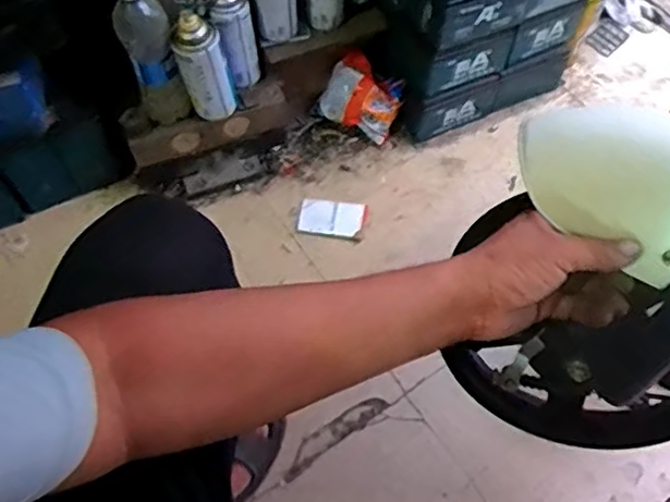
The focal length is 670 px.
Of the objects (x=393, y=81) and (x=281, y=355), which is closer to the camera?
(x=281, y=355)

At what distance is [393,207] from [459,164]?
14.2 centimetres

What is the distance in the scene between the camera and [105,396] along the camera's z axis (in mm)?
372

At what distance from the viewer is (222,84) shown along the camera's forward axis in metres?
0.946

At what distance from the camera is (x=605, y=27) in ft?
4.237

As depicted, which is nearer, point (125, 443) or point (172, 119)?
point (125, 443)

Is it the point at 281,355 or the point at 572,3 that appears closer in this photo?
the point at 281,355

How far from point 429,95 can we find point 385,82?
0.280ft

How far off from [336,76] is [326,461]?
0.597 m

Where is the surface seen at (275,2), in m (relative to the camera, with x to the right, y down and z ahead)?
(-0.085, -0.355, 0.953)

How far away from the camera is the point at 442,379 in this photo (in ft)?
3.052

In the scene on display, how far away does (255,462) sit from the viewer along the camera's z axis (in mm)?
866

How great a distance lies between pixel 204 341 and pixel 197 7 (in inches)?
26.26

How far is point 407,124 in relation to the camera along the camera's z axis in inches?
43.90

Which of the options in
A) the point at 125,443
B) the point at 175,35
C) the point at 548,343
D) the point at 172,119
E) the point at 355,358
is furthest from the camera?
the point at 172,119

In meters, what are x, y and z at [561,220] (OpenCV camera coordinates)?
(0.168, -0.022, 0.483)

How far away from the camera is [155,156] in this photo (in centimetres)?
101.8

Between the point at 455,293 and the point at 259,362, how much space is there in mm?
136

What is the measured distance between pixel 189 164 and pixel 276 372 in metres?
0.703

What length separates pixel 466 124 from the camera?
115.3cm

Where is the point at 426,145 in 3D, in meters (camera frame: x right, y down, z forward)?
(0.158, -0.181, 1.133)

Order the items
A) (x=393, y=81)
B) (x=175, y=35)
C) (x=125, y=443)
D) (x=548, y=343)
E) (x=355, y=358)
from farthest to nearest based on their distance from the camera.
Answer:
(x=393, y=81), (x=175, y=35), (x=548, y=343), (x=355, y=358), (x=125, y=443)

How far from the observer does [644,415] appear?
62.1 cm
